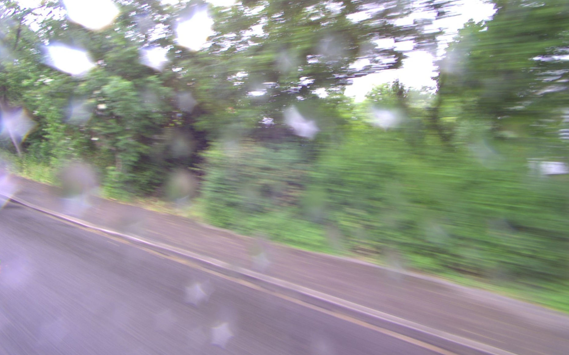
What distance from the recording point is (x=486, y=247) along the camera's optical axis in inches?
192

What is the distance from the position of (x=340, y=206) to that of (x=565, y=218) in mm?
3389

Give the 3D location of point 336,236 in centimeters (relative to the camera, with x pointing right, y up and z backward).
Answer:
(112, -123, -645)

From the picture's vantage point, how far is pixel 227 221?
750 centimetres

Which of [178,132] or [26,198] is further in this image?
[178,132]

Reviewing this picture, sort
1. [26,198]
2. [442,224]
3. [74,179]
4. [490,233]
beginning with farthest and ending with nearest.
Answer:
[74,179] → [26,198] → [442,224] → [490,233]

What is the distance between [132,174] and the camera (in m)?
11.1

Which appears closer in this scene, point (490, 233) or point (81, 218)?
point (490, 233)

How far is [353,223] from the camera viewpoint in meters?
5.88

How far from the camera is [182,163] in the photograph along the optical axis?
44.8 feet

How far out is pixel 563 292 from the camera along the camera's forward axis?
4.57 meters

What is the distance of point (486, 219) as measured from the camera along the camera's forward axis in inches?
192

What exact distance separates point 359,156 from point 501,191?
2.38m

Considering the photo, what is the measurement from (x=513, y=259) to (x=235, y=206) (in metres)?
5.43

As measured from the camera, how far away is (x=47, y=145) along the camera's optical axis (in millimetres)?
15043

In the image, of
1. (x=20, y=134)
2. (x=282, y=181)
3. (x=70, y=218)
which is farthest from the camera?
(x=20, y=134)

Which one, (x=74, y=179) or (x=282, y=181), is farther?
(x=74, y=179)

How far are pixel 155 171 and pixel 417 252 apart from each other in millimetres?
9946

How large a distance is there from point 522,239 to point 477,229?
601 millimetres

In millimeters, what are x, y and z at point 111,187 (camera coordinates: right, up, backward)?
(-6172, -359, -10725)

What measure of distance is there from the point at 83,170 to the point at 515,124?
1376 centimetres

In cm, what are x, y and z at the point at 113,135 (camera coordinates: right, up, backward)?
(-631, 148, -1107)

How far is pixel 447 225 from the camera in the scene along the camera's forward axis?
5294mm
